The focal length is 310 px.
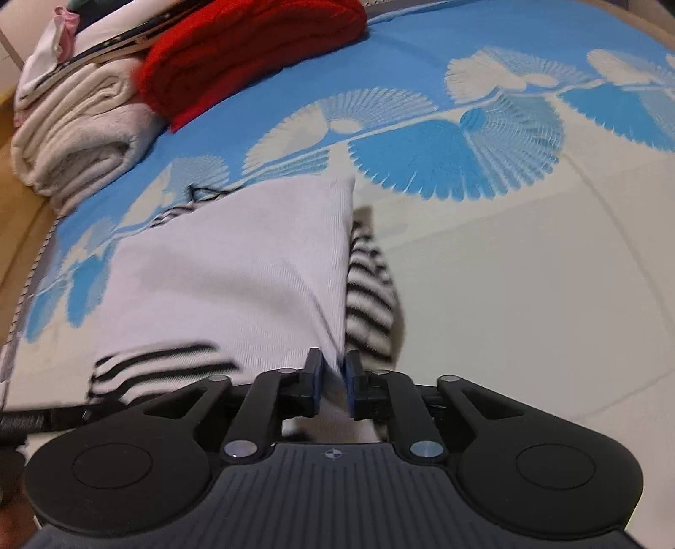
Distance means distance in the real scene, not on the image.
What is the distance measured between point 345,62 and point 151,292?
1.902 feet

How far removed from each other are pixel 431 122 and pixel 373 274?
0.25 m

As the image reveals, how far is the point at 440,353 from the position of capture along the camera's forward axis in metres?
0.20

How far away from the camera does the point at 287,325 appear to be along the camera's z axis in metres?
0.17

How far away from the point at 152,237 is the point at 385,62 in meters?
0.50

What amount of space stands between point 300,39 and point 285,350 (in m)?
0.74

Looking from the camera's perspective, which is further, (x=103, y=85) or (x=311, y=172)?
(x=103, y=85)

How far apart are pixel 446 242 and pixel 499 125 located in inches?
7.12

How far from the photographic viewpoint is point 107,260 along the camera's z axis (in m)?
0.45

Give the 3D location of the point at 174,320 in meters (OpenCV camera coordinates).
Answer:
(-0.117, 0.028, 0.206)

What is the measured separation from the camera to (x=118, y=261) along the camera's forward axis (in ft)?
0.85

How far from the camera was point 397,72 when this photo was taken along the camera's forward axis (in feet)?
1.43

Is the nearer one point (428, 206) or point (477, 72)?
point (428, 206)

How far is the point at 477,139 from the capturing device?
0.957 ft

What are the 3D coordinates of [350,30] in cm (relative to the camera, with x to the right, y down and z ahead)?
(3.6, -59.7, 57.7)

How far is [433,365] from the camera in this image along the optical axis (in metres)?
0.20

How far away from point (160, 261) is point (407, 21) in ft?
2.67

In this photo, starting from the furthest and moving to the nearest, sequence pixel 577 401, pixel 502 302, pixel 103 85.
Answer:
pixel 103 85
pixel 502 302
pixel 577 401

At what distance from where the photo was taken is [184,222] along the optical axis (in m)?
0.25

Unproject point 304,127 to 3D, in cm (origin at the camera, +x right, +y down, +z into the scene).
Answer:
(-4.7, -22.9, 42.8)

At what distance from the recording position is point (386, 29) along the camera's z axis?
596mm

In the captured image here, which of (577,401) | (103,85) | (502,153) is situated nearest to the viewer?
(577,401)

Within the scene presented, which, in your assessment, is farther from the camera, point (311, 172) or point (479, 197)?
point (311, 172)
